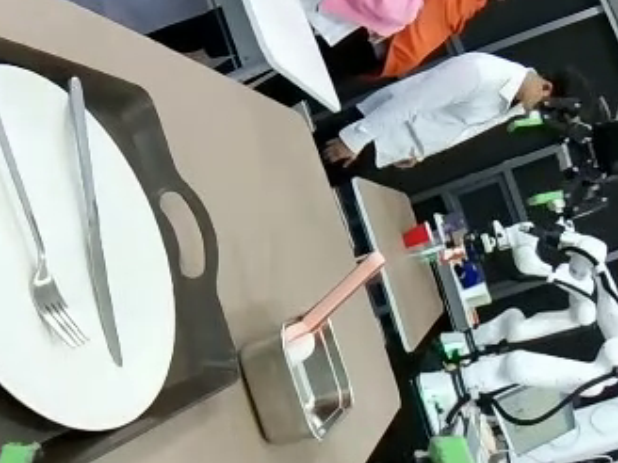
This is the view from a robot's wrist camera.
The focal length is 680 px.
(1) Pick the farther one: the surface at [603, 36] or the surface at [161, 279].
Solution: The surface at [603, 36].
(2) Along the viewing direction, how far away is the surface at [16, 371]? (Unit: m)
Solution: 0.36m.
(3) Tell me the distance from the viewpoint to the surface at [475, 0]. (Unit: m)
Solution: 3.31m.
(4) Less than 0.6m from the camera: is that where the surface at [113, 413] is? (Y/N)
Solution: Y.
